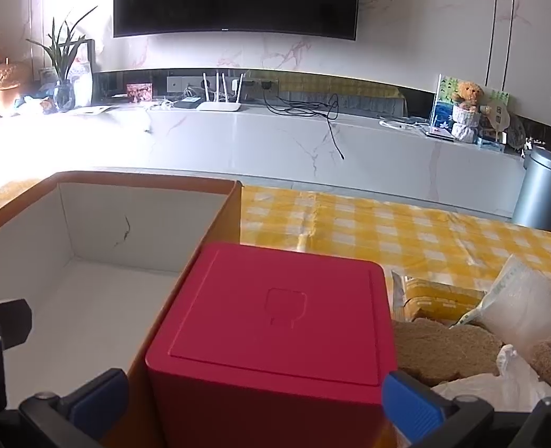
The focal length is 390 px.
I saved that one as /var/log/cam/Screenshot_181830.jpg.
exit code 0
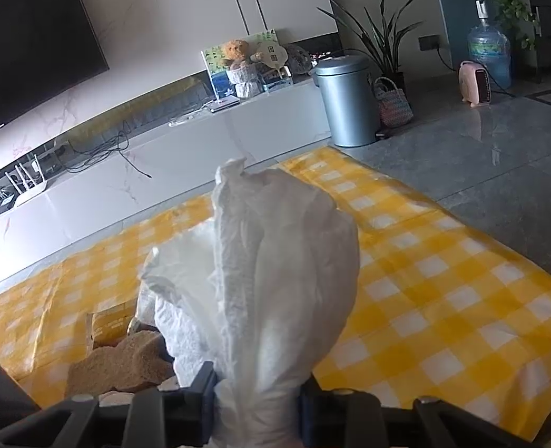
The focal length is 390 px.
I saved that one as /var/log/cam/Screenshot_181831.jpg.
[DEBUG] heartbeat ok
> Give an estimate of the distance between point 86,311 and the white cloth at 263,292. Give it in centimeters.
43.8 centimeters.
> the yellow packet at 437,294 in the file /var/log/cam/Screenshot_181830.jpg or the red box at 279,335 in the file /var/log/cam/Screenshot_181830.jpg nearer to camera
The red box.
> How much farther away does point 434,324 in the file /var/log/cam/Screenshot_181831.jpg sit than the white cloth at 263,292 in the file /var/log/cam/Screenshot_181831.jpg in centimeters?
20.4 centimeters.
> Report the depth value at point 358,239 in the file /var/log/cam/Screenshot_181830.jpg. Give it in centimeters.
48.8 centimeters.
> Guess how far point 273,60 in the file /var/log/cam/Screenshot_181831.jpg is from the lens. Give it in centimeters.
176.0 centimeters.
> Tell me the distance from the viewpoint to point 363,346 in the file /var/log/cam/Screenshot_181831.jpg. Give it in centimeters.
31.4 centimeters.
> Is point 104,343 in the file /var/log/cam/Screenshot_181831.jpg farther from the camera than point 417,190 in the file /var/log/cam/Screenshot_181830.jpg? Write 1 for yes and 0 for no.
0
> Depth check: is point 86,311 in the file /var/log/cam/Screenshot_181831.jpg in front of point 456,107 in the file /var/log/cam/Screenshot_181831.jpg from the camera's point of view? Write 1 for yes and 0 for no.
1
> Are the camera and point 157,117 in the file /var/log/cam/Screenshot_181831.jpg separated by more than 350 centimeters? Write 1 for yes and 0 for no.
0
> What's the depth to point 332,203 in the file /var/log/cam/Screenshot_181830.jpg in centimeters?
58.4 centimeters.
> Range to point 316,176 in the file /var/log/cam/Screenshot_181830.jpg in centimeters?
170.0 centimeters.
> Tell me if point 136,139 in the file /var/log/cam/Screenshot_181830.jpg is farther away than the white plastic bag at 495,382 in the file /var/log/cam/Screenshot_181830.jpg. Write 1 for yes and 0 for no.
1
